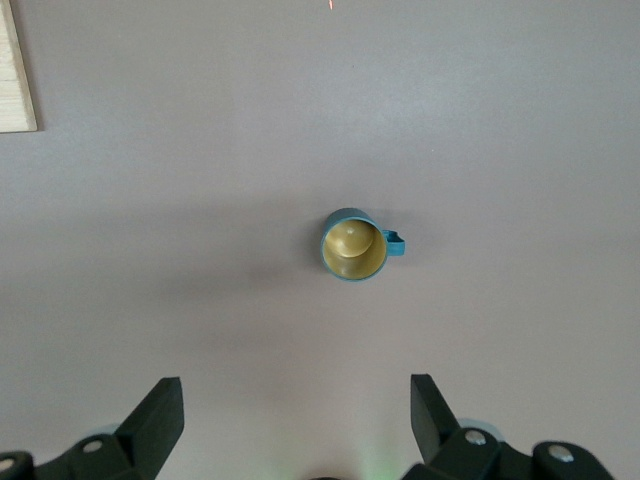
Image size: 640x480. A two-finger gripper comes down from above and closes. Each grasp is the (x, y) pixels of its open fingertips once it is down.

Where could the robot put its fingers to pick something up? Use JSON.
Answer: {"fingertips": [[349, 245], [368, 211]]}

